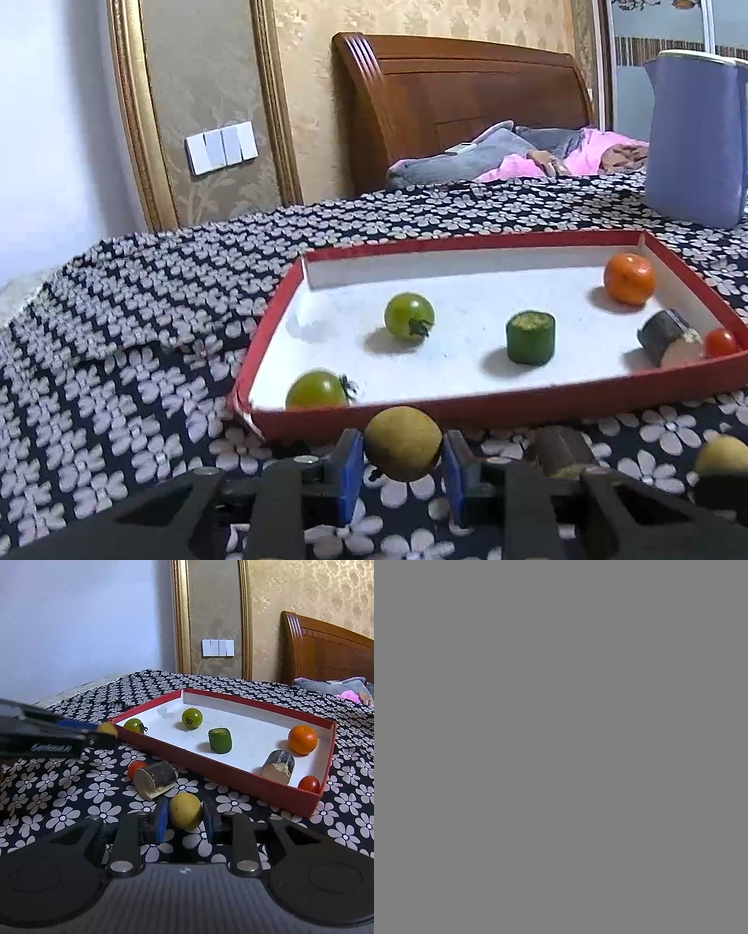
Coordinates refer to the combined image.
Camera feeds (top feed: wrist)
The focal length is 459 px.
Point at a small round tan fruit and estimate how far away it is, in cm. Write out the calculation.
Pixel: (402, 442)
Edges: (382, 473), (424, 413)
Span in the image = √((424 − 382)² + (473 − 413)²) = 73 px
Physical span ≈ 2.4 cm
Depth = focal length × physical span / span in the image = 459 × 2.4 / 73 = 15.1 cm
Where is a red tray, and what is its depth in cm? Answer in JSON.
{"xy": [505, 414], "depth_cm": 23.0}
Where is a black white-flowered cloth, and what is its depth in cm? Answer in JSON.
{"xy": [113, 331], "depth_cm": 38.8}
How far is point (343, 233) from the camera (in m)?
0.537
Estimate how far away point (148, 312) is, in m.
0.416
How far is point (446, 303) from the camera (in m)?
0.359
